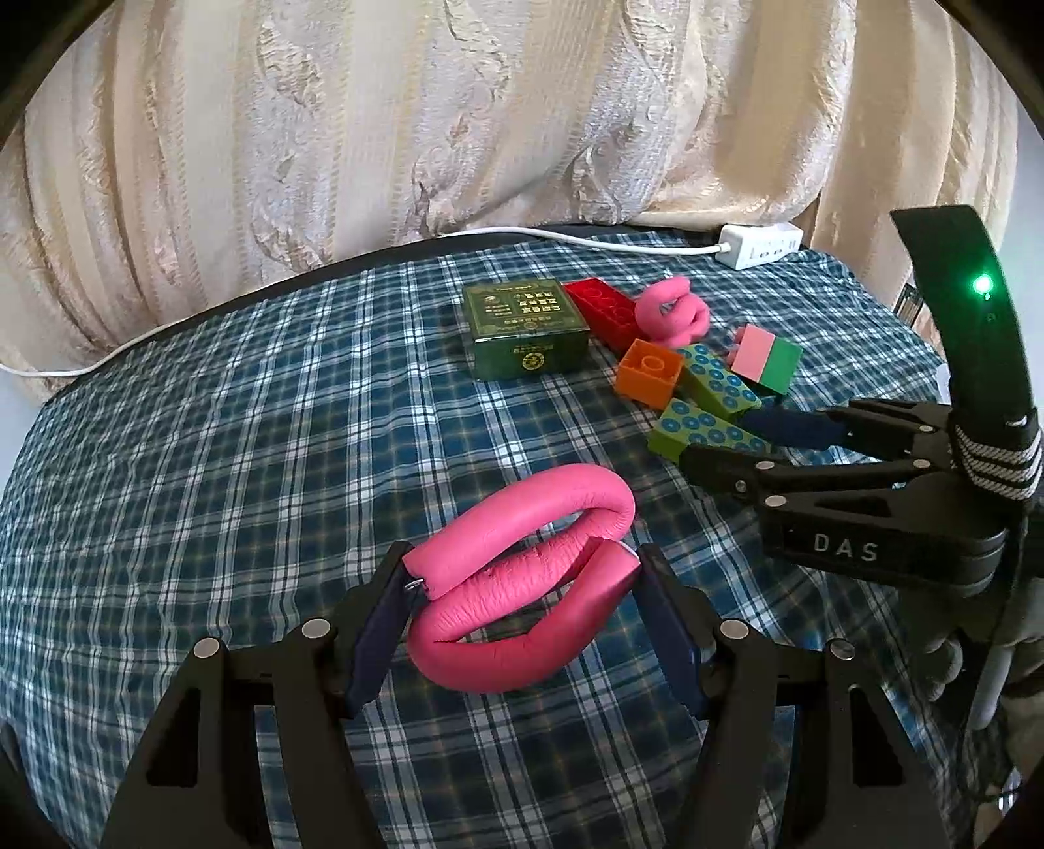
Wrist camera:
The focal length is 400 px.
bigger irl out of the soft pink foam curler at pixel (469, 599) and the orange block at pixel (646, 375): the soft pink foam curler
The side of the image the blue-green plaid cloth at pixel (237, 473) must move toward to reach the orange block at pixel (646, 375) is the right.
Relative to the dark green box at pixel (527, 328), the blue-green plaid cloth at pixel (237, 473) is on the left in the image.
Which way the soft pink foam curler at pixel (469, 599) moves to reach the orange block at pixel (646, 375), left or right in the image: right.
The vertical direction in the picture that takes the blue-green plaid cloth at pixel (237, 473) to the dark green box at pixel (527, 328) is up.
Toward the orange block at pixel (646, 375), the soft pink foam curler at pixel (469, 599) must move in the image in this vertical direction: up.
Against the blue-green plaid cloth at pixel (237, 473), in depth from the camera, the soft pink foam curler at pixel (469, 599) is closer.
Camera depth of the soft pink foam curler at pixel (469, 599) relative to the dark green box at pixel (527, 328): closer.
